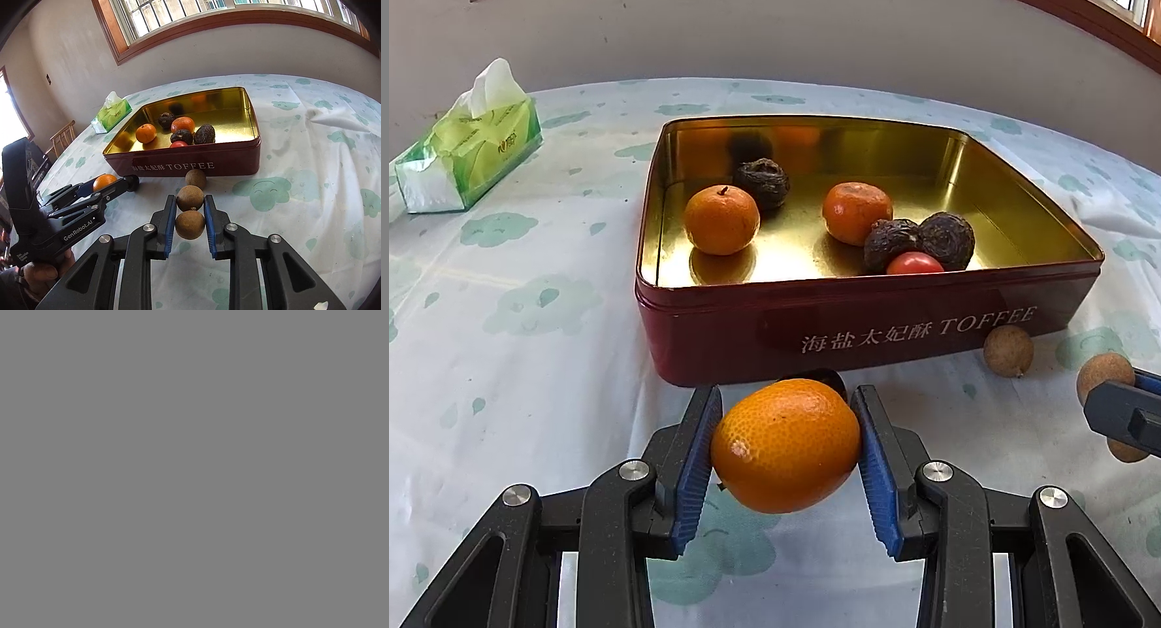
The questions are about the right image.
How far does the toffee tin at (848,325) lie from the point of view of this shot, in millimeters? The toffee tin at (848,325) sits about 149 millimeters away.
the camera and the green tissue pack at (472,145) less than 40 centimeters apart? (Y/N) Y
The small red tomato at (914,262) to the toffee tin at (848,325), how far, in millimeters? The distance is about 58 millimeters.
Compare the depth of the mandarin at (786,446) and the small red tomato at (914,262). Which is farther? The farther one is the small red tomato.
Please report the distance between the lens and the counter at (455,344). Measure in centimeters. 16.1 centimeters or so.
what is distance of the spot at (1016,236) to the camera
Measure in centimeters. 24.2 centimeters or so.
